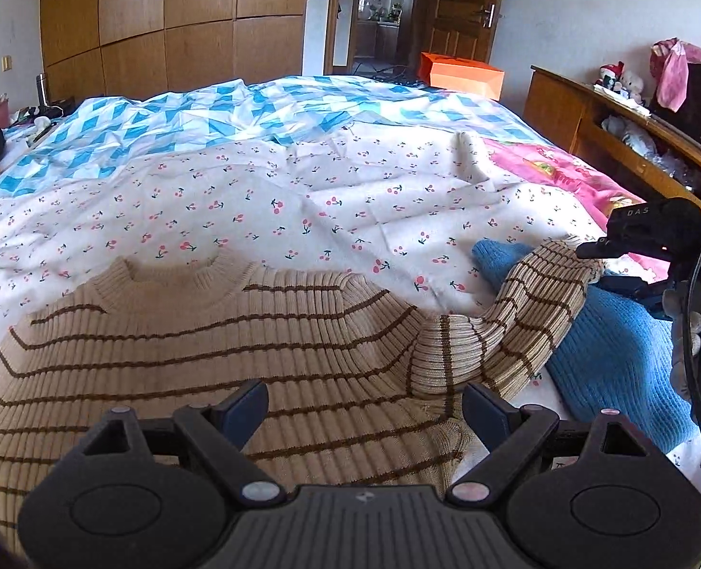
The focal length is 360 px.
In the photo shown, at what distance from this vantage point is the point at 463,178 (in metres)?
0.490

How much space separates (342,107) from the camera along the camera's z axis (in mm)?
660

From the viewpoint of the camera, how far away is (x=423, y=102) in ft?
2.567

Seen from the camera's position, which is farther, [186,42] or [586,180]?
[186,42]

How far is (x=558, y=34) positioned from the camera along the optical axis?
1.385 metres

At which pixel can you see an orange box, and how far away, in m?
(463, 76), 0.948 m

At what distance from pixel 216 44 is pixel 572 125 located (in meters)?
1.898

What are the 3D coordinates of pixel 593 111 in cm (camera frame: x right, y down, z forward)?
(91.1, -67.5, 100.4)

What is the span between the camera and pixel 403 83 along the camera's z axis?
1057 mm

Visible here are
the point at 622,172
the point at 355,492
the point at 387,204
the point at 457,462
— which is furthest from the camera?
the point at 622,172

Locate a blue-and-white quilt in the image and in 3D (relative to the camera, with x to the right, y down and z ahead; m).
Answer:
(195, 124), at (-0.301, -0.312, 0.594)

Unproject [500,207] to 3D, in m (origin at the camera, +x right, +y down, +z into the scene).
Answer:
(0.174, -0.091, 0.384)

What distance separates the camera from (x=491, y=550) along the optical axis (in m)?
0.041

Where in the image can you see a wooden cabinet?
(626, 133)

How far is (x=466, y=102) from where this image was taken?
839 millimetres

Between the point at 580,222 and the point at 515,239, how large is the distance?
12.8 centimetres

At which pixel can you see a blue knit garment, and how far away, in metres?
(616, 353), 0.204 metres

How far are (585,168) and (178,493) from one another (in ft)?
2.663

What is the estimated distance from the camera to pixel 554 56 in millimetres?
1469

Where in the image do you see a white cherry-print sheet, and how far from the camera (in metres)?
(266, 210), 0.381 metres

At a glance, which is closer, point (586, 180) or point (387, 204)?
point (387, 204)

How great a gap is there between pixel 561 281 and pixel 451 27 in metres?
2.731
